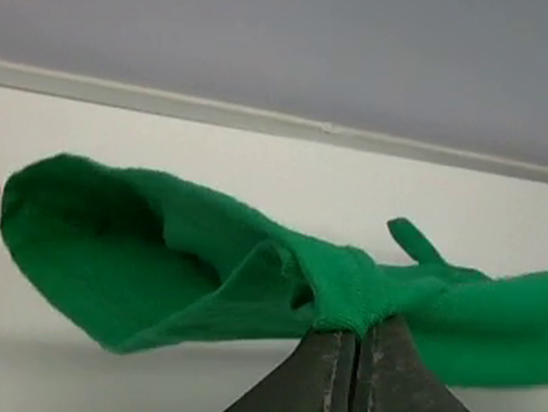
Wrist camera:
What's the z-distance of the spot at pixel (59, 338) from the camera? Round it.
26 inches
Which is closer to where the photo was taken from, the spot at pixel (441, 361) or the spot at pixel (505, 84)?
the spot at pixel (441, 361)
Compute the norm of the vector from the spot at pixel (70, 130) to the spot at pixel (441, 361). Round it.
27 inches
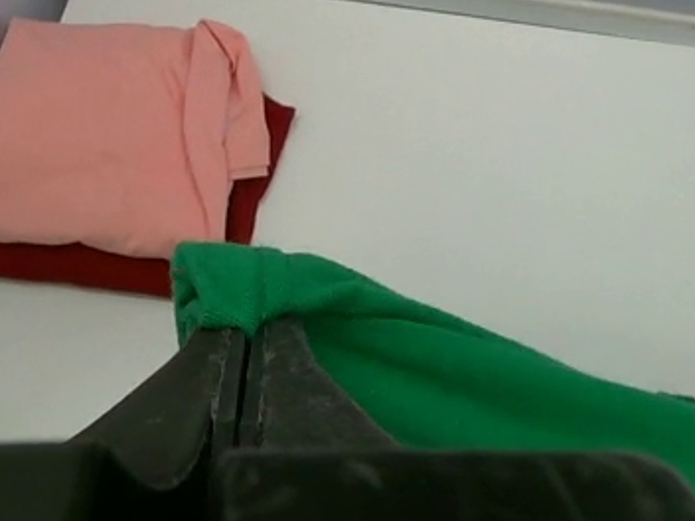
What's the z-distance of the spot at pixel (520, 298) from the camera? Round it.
24 inches
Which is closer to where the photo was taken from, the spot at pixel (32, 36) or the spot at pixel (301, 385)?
the spot at pixel (301, 385)
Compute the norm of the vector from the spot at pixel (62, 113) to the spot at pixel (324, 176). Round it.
9 inches
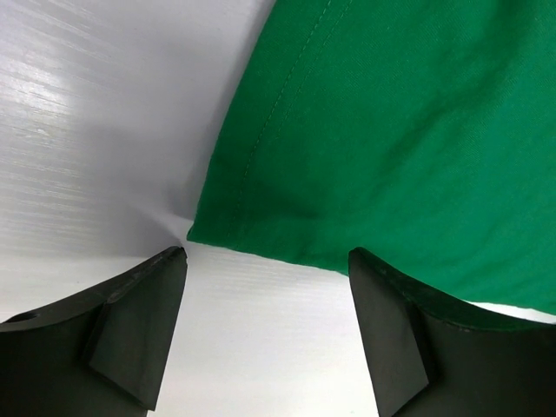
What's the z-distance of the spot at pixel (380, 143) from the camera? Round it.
6 inches
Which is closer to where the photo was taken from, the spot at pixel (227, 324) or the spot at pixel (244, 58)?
the spot at pixel (244, 58)
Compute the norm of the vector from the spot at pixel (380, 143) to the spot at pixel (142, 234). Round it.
4 inches
